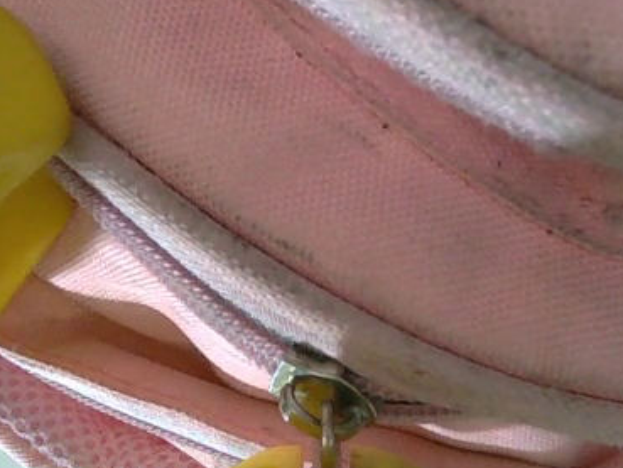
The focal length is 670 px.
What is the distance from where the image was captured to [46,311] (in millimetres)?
114

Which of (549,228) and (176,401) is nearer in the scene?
(549,228)

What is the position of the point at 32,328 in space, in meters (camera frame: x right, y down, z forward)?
(-0.048, 0.016, 0.114)

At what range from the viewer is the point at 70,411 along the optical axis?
12.7cm

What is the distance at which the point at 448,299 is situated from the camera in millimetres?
84

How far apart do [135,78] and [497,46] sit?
4.4 centimetres

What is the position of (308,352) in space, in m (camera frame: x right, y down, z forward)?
(0.000, 0.016, 0.089)

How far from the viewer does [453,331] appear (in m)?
0.08

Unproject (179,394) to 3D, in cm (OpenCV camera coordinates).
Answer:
(-2.2, 2.7, 11.2)

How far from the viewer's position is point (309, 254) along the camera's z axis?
0.08 metres

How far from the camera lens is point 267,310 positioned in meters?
0.09

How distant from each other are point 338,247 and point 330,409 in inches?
0.90

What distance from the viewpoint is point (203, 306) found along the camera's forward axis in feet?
0.29

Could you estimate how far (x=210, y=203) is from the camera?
0.278 feet

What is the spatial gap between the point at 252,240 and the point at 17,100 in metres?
0.03

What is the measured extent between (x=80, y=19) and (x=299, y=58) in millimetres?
28

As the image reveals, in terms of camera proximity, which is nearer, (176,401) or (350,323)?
(350,323)

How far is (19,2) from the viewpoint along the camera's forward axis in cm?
8.5

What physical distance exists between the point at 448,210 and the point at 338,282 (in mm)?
17

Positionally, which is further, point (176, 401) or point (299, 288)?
point (176, 401)
